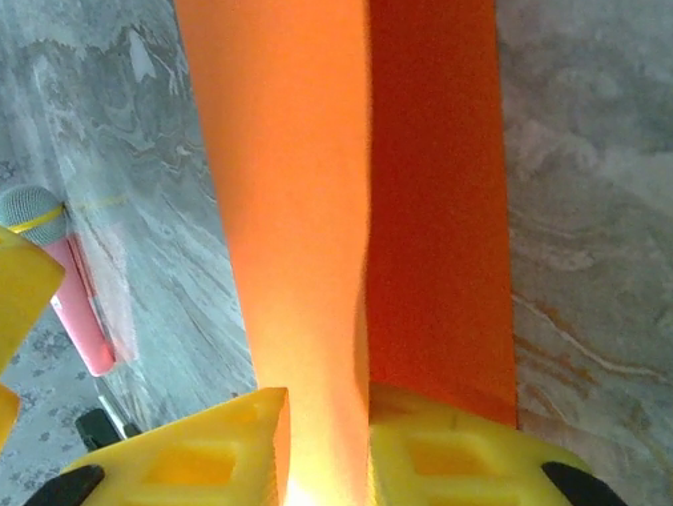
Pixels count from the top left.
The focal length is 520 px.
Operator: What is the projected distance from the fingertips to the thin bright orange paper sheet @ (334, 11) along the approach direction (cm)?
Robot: 2.8 centimeters.
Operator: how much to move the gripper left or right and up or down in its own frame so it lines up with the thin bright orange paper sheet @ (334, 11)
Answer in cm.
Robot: Right by 0.2 centimeters / up by 6.5 centimeters.
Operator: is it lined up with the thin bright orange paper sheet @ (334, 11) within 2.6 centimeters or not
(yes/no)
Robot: No.
